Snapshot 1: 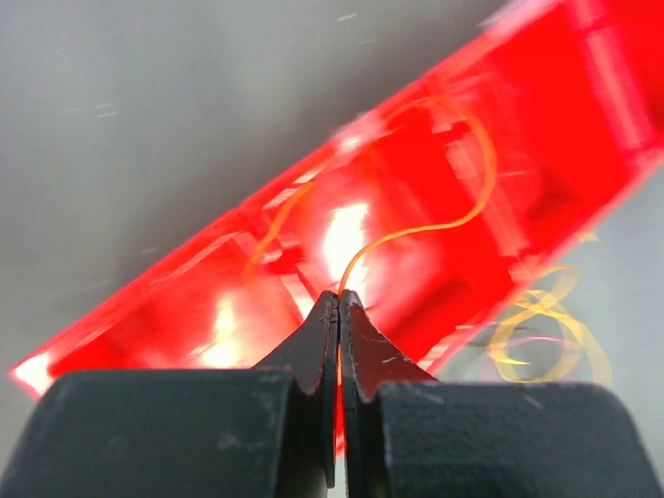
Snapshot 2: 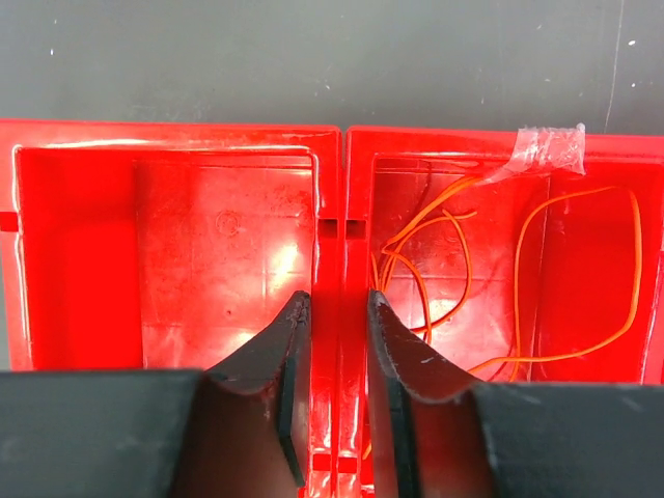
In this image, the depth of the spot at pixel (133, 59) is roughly 20.7 cm.
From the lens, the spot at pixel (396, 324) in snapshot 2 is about 10.7 cm away.
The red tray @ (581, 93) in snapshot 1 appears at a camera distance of 27.8 cm.
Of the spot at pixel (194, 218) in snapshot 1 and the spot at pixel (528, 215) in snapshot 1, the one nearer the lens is the spot at pixel (194, 218) in snapshot 1.
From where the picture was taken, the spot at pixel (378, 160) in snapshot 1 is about 29.3 cm away.
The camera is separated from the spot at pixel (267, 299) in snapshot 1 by 28.1 cm.
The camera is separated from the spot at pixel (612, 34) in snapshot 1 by 25.3 cm.
